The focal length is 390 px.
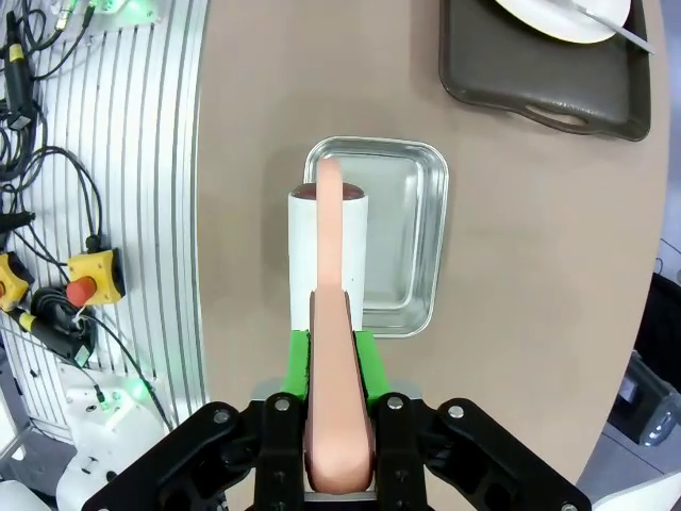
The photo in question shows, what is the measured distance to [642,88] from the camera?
0.336 metres

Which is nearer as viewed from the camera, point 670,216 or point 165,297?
point 165,297

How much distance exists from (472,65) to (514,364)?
35.5 centimetres

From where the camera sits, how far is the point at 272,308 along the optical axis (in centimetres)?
41.5

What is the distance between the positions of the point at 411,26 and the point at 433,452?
1.285ft

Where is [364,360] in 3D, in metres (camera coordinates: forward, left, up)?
(0.130, -0.008, -0.034)

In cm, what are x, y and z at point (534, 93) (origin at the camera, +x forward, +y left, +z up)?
(35.9, -21.2, 18.6)

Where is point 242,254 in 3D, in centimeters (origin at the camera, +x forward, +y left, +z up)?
(40.0, 10.6, 0.8)

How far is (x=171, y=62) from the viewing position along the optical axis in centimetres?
47.5

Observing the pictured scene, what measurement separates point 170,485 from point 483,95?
0.402 m

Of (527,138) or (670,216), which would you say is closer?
(527,138)

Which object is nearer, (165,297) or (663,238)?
(165,297)

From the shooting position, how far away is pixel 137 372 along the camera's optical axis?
1.926ft

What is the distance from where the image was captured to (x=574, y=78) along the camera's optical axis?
1.160 feet

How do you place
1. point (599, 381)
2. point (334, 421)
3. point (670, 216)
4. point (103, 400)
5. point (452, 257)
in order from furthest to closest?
point (670, 216)
point (103, 400)
point (599, 381)
point (452, 257)
point (334, 421)

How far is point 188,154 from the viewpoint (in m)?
0.511

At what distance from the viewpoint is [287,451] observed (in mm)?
87

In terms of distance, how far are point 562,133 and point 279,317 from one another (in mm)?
384

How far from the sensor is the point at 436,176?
34.0 centimetres

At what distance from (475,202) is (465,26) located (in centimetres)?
19.5

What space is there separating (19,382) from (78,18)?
0.743 meters

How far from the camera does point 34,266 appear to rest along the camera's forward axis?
0.547 meters

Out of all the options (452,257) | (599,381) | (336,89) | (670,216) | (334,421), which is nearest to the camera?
(334,421)
